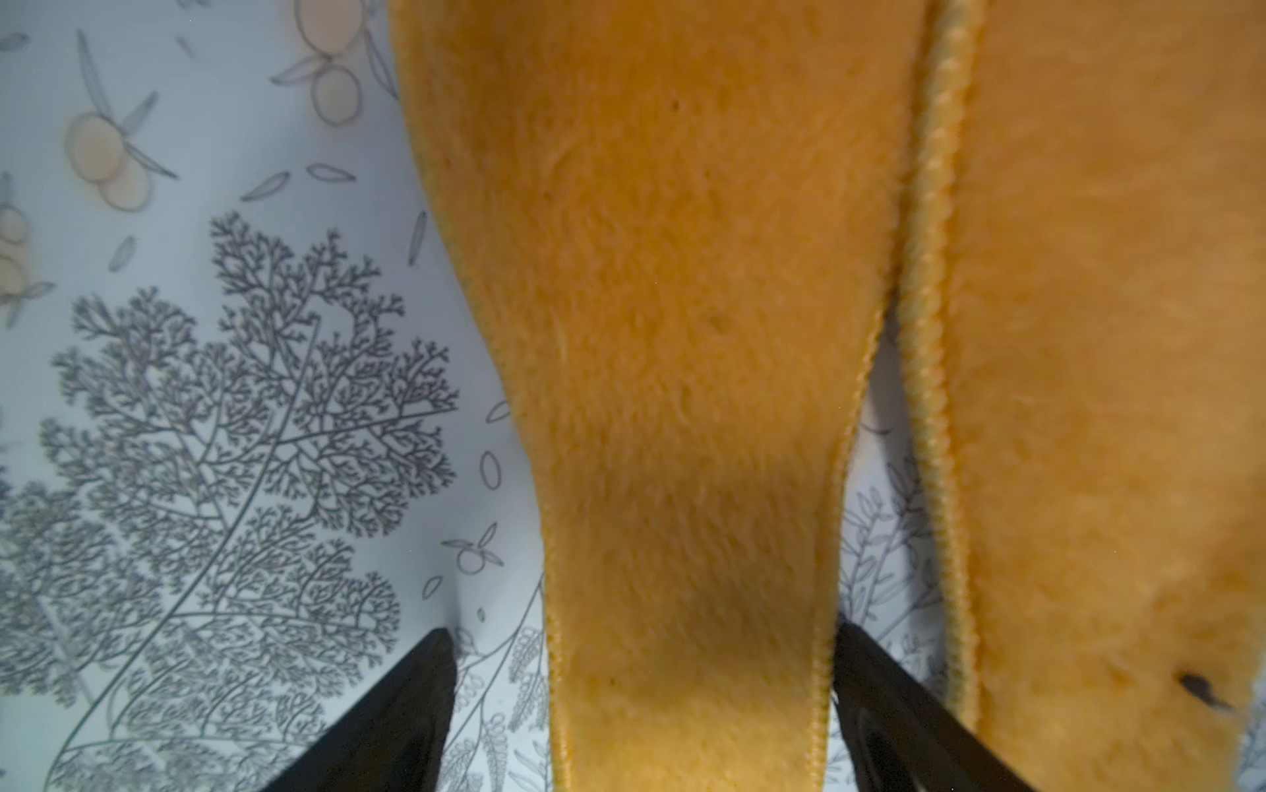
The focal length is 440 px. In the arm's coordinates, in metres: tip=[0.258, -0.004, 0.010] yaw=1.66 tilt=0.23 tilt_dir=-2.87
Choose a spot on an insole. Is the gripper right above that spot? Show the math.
Insole: at (661, 152)
Spot straight below the gripper: (641, 652)
Error right in the image ~ 0.003 m
Error up in the image ~ 0.089 m
Image right, in the arm's axes = (cos(yaw), sin(yaw)) = (cos(1.66), sin(1.66)) = (-0.089, 0.996)
Image up, in the arm's axes = (-sin(yaw), cos(yaw)) = (-0.996, -0.089)
Move = error right * image right + error up * image up = 0.003 * (-0.089, 0.996) + 0.089 * (-0.996, -0.089) = (-0.089, -0.005) m
Goal = tip + move = (0.258, -0.004) + (-0.089, -0.005) = (0.169, -0.009) m
Distance to move = sqrt((-0.089)**2 + (-0.005)**2) = 0.089 m
Lined up (within 0.02 m)? 0.089 >= 0.02, so no
